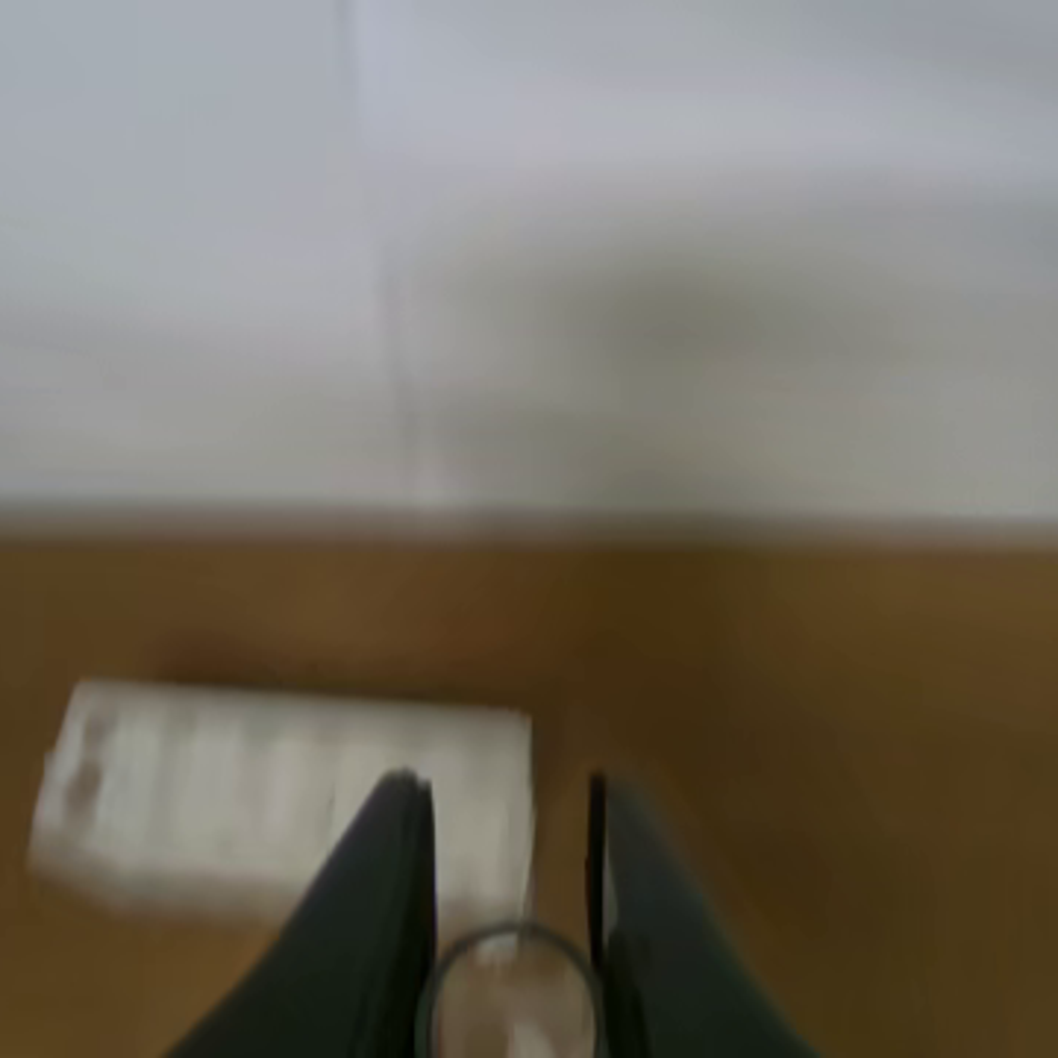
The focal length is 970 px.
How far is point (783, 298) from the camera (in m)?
0.38
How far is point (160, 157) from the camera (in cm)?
33.4
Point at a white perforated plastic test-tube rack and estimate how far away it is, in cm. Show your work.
Pixel: (210, 780)
Endpoints: (41, 790), (531, 823)
Span in pixels = √((531 - 41)² + (823 - 790)²) = 491 px
Real span ≈ 18.0 cm
Distance from the camera = focal length · real span / span in pixels = 970 · 18.0 / 491 = 35.6 cm
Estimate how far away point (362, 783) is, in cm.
34.8
